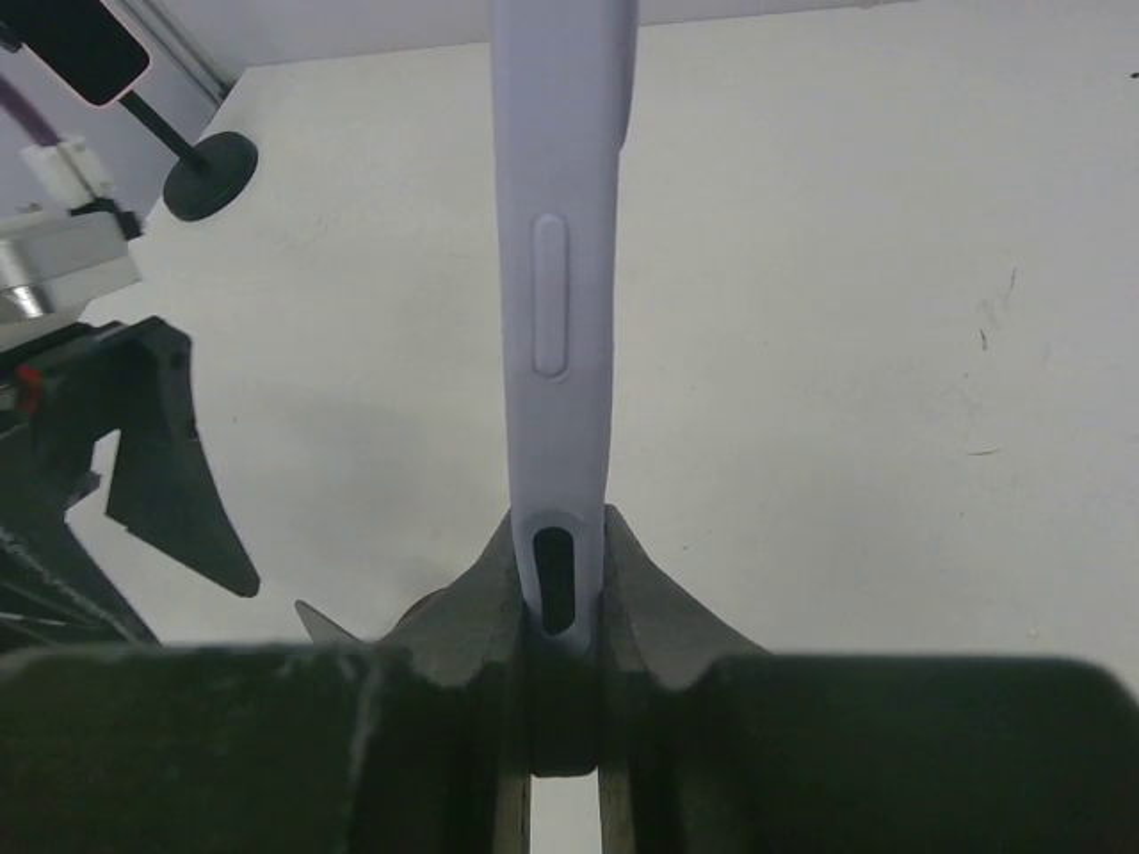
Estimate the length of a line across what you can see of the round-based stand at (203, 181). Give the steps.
True size: about 11.0 cm
Edge pixels: (172, 213), (246, 139)
Size in pixels = sqrt((246 - 172)^2 + (213 - 139)^2) = 105 px
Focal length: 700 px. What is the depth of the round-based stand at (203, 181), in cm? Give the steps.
Distance = focal length * true size / size in pixels = 700 * 11.0 / 105 = 73.3 cm
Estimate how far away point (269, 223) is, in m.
0.665
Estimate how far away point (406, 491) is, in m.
0.468
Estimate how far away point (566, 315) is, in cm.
7.3
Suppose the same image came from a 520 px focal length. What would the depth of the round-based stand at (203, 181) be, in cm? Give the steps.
Distance = focal length * true size / size in pixels = 520 * 11.0 / 105 = 54.5 cm
